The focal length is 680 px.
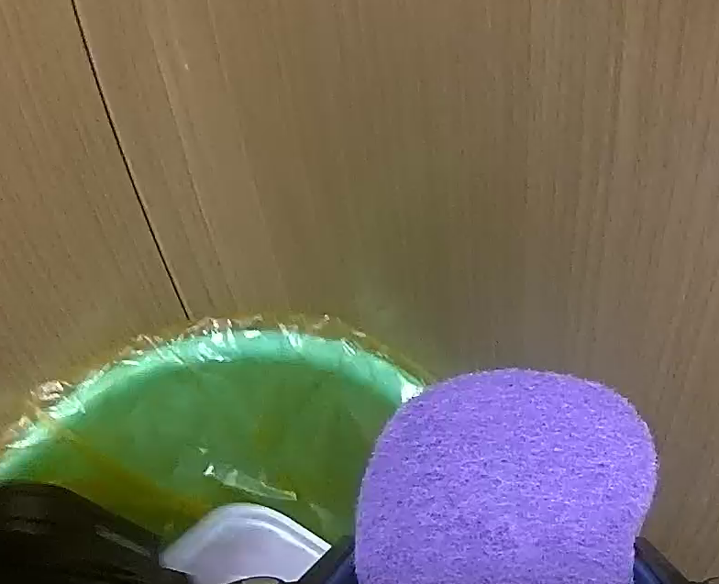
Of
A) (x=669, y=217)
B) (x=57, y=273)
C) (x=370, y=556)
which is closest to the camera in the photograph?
(x=370, y=556)

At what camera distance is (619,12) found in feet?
0.544

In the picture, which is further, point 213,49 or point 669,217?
point 213,49

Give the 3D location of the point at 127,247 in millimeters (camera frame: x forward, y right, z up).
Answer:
(372, -134, 28)

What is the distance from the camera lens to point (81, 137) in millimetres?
323

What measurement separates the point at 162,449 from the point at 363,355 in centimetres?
14.5

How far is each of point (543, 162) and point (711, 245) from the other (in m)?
0.062

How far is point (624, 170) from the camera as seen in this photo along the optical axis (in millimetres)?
196

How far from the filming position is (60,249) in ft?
1.124

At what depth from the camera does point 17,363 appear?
35.2 cm

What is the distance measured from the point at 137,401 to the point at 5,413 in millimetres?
85

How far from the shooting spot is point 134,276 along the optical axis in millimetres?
383

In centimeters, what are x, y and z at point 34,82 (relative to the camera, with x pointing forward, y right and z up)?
(29.2, -16.2, 10.6)

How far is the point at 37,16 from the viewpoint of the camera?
27.8 cm

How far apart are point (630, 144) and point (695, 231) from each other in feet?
0.112

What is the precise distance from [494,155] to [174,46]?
0.599 feet

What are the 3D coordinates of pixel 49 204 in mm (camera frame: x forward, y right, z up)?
(327, -164, 49)

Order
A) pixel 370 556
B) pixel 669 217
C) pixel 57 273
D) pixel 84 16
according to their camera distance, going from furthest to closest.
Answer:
pixel 57 273 > pixel 84 16 > pixel 669 217 > pixel 370 556

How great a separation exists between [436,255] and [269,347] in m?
0.124

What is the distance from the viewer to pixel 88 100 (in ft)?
1.037

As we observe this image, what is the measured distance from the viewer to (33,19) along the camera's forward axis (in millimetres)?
277

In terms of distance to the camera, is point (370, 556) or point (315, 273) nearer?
point (370, 556)

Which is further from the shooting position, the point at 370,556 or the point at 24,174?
the point at 24,174
